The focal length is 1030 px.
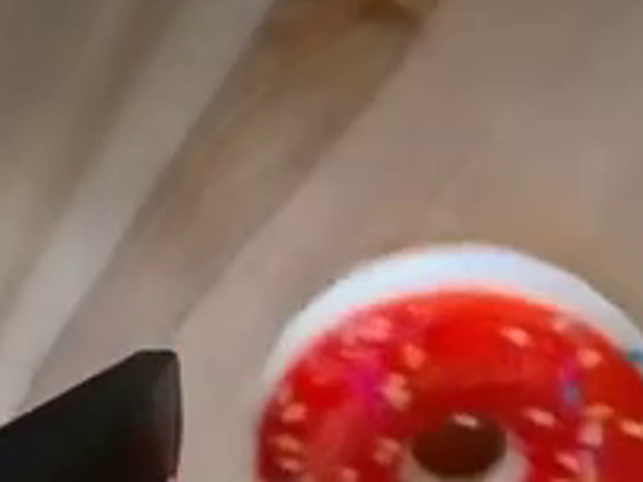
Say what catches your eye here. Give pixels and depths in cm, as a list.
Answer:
- small red-iced donut (457,448): 11.6 cm

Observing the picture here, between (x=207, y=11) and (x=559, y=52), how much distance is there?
0.137ft

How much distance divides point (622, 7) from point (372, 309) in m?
0.05

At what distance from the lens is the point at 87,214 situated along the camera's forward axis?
13.2cm

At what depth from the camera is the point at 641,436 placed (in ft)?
0.36

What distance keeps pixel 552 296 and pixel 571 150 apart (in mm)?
24

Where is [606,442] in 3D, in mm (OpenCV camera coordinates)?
(32, 22, 111)

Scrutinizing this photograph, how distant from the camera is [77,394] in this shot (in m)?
0.09

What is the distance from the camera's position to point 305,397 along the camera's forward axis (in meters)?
0.11

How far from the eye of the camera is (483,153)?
4.98 inches

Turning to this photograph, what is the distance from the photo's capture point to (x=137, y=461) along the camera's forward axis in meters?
0.09

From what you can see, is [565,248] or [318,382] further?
[565,248]

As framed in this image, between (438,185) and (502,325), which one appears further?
(438,185)

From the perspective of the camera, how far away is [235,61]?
4.85 inches

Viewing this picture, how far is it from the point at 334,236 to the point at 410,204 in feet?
0.04

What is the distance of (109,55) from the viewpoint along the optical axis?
0.404ft

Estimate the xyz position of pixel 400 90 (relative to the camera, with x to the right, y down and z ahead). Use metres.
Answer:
(0.010, -0.018, 0.123)
